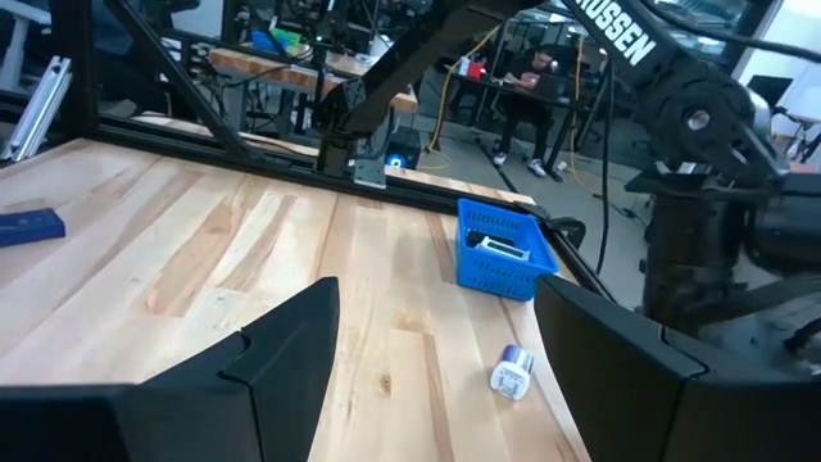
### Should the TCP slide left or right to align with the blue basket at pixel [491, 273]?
Right!

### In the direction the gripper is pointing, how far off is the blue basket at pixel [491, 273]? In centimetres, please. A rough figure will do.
Something like 34 centimetres.

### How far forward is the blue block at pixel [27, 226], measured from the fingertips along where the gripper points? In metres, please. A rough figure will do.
Around 0.25 metres to go.

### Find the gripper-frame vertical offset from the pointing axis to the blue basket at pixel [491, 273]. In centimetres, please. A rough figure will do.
Move 16 centimetres down.

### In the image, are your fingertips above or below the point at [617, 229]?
In the image, the fingertips are below the point at [617, 229].

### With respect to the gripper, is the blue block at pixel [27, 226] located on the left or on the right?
Left, no doubt.

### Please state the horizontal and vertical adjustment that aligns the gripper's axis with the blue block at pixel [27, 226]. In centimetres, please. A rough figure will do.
Move 35 centimetres left and 7 centimetres down.

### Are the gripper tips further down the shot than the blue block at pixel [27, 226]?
Yes.

